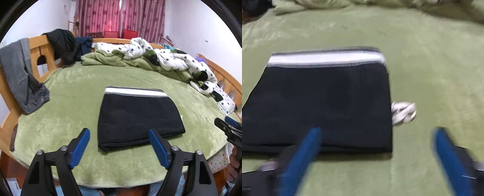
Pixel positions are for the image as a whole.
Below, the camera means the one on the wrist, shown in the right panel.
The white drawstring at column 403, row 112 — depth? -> Estimated at 13.5 inches.
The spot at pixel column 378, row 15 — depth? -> Estimated at 28.2 inches.
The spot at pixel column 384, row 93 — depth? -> Estimated at 13.1 inches.
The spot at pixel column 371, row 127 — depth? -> Estimated at 11.7 inches.
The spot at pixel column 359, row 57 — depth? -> Estimated at 15.8 inches.
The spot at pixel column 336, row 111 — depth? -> Estimated at 12.8 inches.
